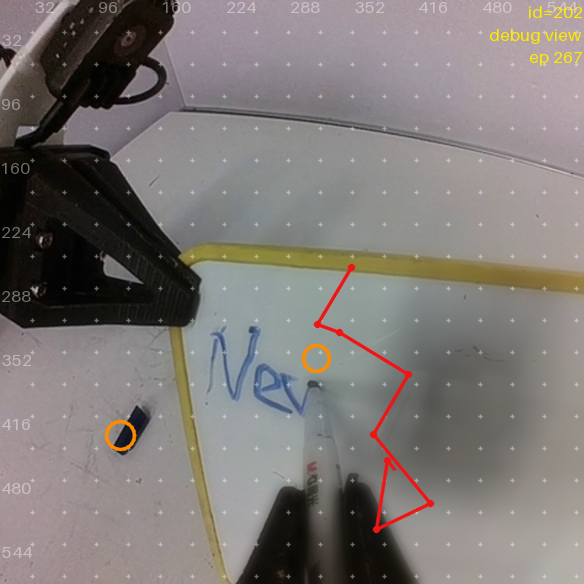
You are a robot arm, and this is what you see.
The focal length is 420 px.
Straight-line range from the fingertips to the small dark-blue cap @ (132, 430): 10.5 in.
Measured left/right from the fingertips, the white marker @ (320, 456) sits 0.1 in to the left.
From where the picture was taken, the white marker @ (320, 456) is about 4.1 in away.
